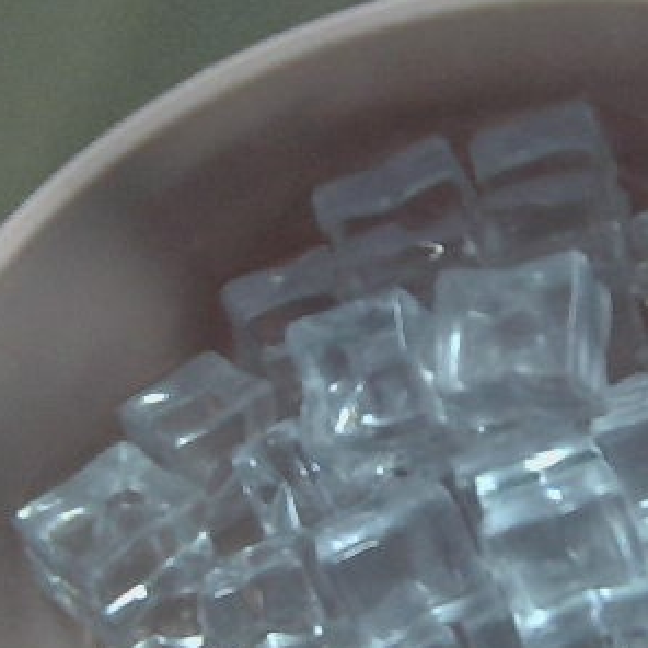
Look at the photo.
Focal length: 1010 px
Q: What gripper opening do I need for the ice at pixel 522,331, in centimetres?
A: 3 cm
Q: In this picture, how far from the camera is the ice at pixel 522,331, in centimetres?
A: 16 cm
